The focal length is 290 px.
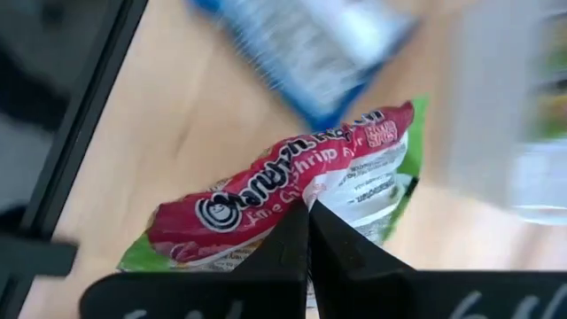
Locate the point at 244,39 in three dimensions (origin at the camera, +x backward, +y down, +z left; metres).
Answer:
(-0.206, -0.087, 0.026)

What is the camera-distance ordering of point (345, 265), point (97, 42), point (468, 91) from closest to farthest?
point (345, 265)
point (97, 42)
point (468, 91)

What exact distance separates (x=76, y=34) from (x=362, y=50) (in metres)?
0.196

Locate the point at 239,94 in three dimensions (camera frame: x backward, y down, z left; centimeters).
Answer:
(-22.3, -5.1, 3.2)

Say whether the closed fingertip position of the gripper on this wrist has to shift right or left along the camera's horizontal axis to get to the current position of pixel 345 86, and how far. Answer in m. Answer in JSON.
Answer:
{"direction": "right", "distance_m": 0.041}

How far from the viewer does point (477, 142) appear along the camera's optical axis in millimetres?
257

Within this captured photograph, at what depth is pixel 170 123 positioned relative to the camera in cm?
20.9

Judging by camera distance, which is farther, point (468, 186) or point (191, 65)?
point (468, 186)

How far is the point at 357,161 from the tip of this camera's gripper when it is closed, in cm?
2.7

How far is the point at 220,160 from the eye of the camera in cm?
22.3

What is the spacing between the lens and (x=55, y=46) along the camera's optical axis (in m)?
0.181

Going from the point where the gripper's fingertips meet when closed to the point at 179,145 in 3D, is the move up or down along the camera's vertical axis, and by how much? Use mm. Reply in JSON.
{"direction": "up", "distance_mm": 30}

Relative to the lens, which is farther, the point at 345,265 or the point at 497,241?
the point at 497,241

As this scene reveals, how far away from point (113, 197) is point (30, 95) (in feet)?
0.270

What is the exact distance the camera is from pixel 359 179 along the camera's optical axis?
114mm

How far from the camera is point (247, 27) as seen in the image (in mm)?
202

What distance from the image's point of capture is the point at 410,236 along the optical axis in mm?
287

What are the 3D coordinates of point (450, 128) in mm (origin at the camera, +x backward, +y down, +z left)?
(-283, -32, -168)

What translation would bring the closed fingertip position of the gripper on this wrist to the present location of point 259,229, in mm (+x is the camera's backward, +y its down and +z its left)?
(12, 5, 18)

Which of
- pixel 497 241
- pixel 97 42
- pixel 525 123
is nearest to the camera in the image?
pixel 97 42

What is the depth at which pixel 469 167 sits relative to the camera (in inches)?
10.41

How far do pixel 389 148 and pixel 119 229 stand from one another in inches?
7.64

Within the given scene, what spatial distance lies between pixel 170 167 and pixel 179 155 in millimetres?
11

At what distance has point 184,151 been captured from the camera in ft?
0.705

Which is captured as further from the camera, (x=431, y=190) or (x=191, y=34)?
(x=431, y=190)

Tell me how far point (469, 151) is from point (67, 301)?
35.1cm

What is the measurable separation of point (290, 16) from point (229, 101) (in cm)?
7.6
